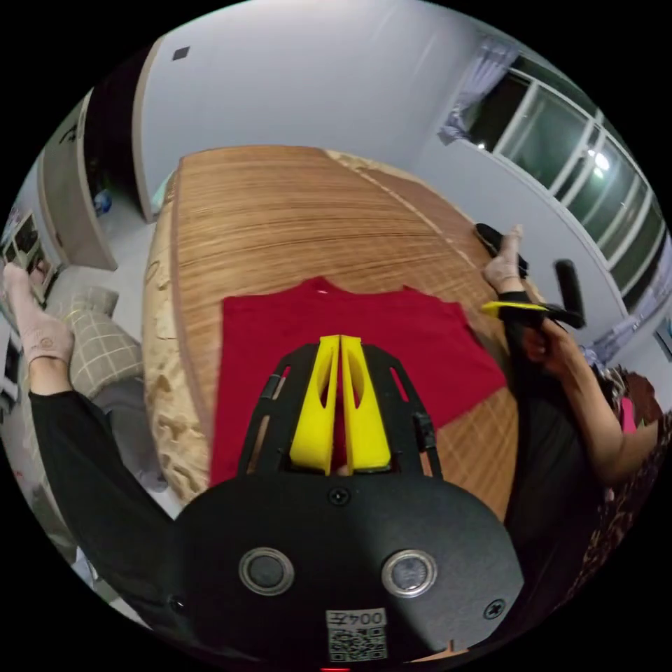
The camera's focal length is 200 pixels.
Point (496, 427) is at a depth of 0.402m.
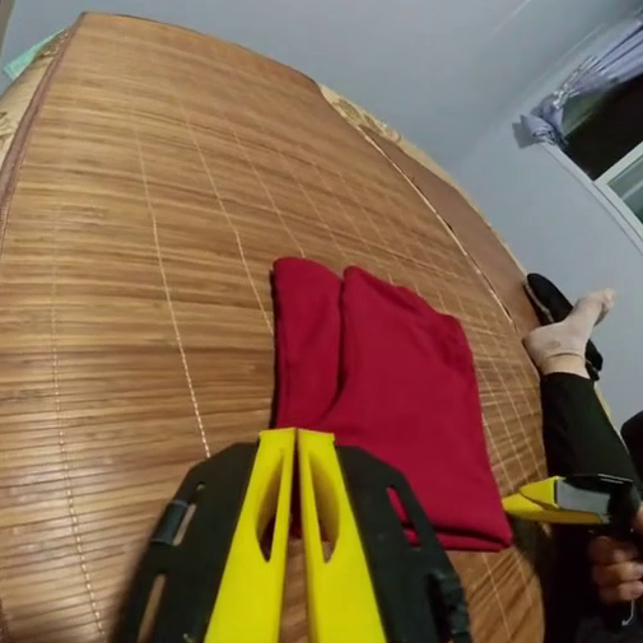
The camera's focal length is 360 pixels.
Point (29, 390) is at a depth of 0.185m.
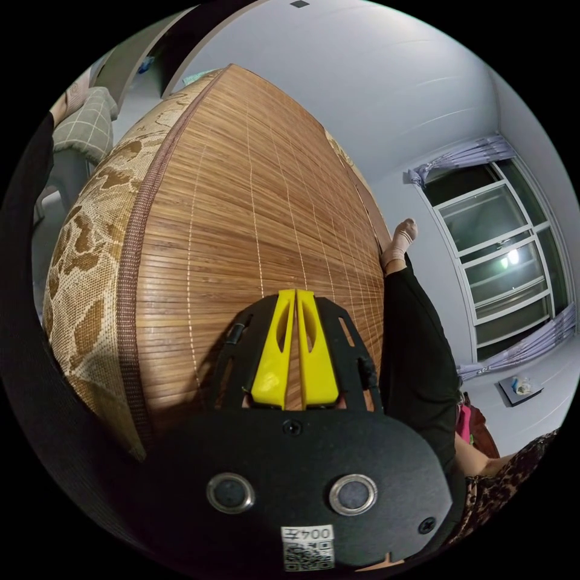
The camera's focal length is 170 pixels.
Point (401, 300) is at a depth of 0.656m.
